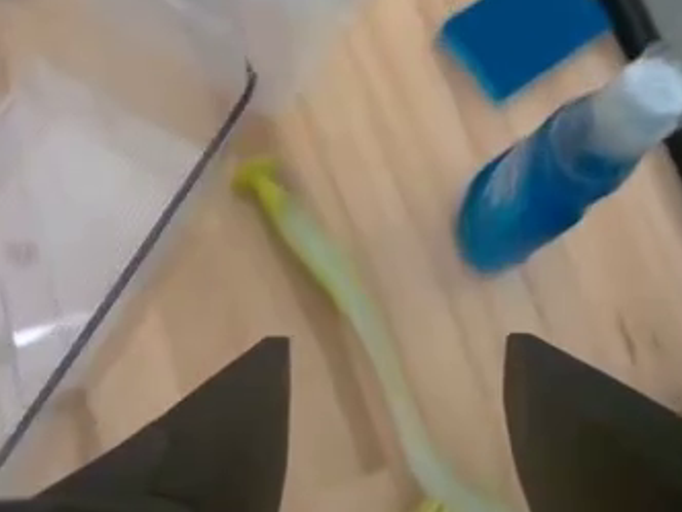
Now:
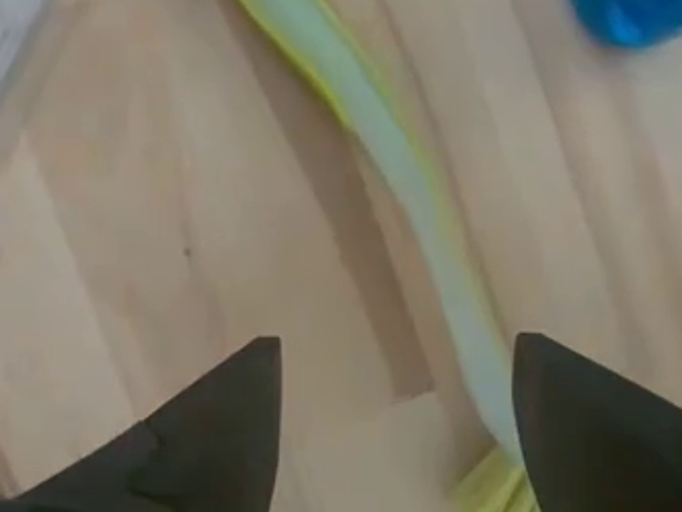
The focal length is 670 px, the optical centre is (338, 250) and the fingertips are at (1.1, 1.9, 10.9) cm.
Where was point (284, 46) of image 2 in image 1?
[308, 264]
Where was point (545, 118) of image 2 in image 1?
[445, 310]
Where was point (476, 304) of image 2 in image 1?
[410, 414]
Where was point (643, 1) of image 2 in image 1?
[492, 249]
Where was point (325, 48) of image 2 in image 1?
[330, 266]
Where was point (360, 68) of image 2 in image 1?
[348, 277]
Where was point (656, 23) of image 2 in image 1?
[499, 260]
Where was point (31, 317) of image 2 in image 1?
[147, 410]
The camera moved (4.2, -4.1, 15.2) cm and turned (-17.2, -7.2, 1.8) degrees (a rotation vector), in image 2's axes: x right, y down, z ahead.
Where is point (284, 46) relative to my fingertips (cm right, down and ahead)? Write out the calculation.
Match in image 1: (308, 264)
Lens distortion: small
With the camera's turn undone = (308, 264) rotated by (17.2, 7.2, -1.8) degrees = (391, 57)
Disparity in x = 391 - 284 = 107 px
Pixels from centre = 391 - 338 = 53 px
Depth = (focal length * move right - pixels from centre * move ahead) / disparity = (670 * 4.2 - 53 * 15.2) / 107 = (2814 - 805.6) / 107 = 2008.4 / 107 = 18.8 cm
Right of the camera = (x - centre x) * depth / focal length = (284 - 338) * 18.8 / 670 = -1.5 cm
Down from the camera = (y - centre y) * depth / focal length = (46 - 250) * 18.8 / 670 = -5.7 cm
Offset = (right, down, depth) - fingertips = (-1.5, -5.7, 18.8) - (1.1, 1.9, 10.9) = (-2.6, -7.6, 7.9) cm
Between the fingers? no
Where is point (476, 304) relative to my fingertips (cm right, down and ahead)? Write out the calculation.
Match in image 1: (410, 414)
Lens distortion: small
With the camera's turn undone = (410, 414) rotated by (17.2, 7.2, -1.8) degrees = (496, 207)
Disparity in y = 207 - 304 = -97 px
Pixels from centre = 207 - 250 = -43 px
Depth = (focal length * move down - pixels from centre * move ahead) / disparity = (670 * (-4.1) - (-43) * 15.2) / (-97) = (-2747 - (-653.6)) / (-97) = -2093.4 / (-97) = 21.6 cm
Right of the camera = (x - centre x) * depth / focal length = (476 - 338) * 21.6 / 670 = 4.4 cm
Down from the camera = (y - centre y) * depth / focal length = (304 - 250) * 21.6 / 670 = 1.7 cm
Offset = (right, down, depth) - fingertips = (4.4, 1.7, 21.6) - (1.1, 1.9, 10.9) = (3.3, -0.2, 10.7) cm
Between the fingers? no
